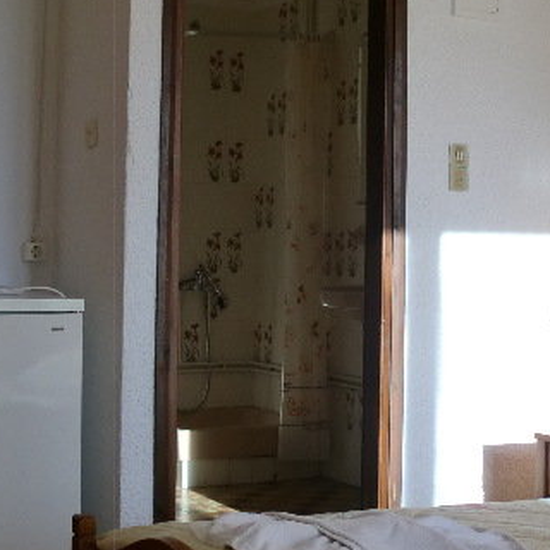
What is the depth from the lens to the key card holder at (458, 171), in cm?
460.8
